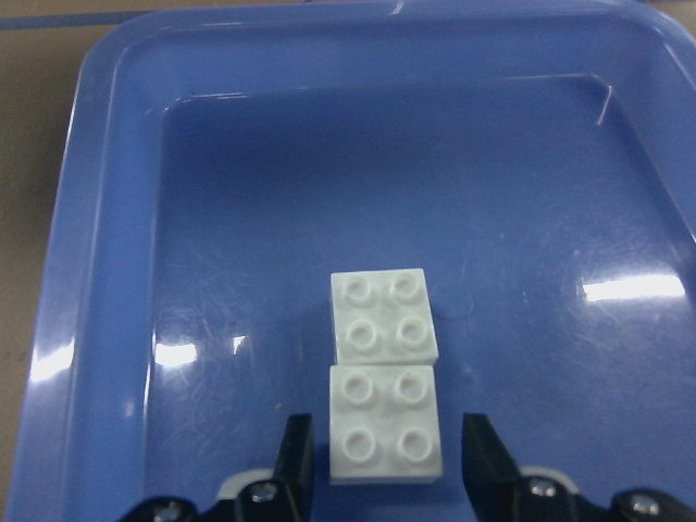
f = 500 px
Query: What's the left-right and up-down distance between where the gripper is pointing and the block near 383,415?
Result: 0.2 cm to the left and 1.4 cm up
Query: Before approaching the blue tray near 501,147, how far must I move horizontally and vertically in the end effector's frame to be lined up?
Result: 5.6 cm to the right and 10.4 cm up
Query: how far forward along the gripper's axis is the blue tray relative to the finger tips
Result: 7.8 cm
